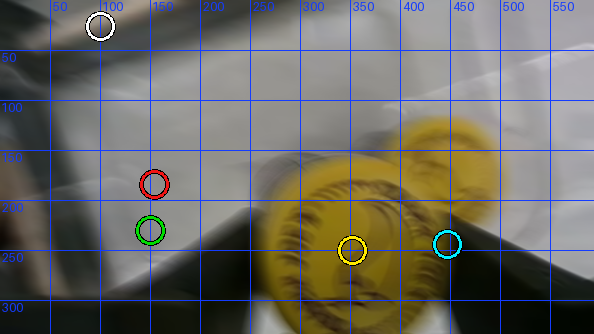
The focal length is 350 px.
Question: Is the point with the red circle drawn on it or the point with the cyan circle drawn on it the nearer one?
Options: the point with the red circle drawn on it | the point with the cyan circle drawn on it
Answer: the point with the cyan circle drawn on it

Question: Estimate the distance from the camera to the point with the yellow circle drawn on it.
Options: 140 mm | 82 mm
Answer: 82 mm

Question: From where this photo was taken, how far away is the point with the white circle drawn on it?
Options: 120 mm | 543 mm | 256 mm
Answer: 256 mm

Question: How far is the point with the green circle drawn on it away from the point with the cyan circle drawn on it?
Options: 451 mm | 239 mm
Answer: 239 mm

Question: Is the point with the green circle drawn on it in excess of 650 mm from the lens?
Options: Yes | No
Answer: No

